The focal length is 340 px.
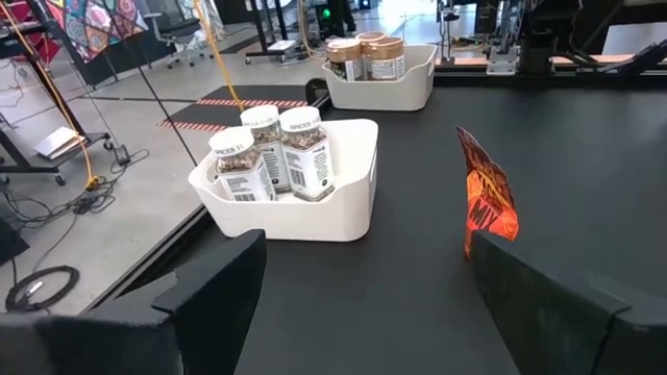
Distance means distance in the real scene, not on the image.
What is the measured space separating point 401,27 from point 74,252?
3.67 m

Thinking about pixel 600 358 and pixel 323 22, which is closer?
pixel 600 358

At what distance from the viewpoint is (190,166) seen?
2366 millimetres

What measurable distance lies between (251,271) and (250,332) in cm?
22.8

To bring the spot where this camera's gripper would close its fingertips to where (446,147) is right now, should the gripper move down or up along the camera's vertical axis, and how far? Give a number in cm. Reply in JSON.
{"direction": "up", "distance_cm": 8.2}

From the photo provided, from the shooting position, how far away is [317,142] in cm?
37.9

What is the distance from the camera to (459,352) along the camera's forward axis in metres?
0.25

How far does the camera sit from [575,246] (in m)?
0.31

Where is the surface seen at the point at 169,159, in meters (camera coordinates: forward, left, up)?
(2.492, 1.237, 0.229)

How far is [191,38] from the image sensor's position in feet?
15.44

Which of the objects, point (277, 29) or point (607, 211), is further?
point (277, 29)

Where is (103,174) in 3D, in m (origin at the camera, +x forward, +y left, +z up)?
(2.452, 1.704, 0.119)

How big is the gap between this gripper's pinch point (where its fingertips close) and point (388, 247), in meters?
0.25

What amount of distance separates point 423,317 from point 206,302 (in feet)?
0.81

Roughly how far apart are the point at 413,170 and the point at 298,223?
0.616 ft

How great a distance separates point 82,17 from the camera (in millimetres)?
3957

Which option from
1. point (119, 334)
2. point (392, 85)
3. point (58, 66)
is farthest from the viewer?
point (58, 66)

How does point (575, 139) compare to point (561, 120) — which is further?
point (561, 120)

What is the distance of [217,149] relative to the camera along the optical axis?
34.4cm

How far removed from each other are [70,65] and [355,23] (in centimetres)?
355.0

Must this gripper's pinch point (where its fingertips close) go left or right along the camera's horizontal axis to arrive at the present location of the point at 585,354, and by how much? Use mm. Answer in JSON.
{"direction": "right", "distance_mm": 37}

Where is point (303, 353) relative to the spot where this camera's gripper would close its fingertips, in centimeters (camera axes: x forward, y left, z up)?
(16.0, 3.6, -11.1)

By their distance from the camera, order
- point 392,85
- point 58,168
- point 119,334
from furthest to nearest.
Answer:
point 58,168 → point 392,85 → point 119,334

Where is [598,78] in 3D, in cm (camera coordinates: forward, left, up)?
(57.8, -45.4, 19.4)

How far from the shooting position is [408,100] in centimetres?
59.2

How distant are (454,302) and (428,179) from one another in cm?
18.5

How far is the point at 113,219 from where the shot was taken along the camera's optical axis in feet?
6.48
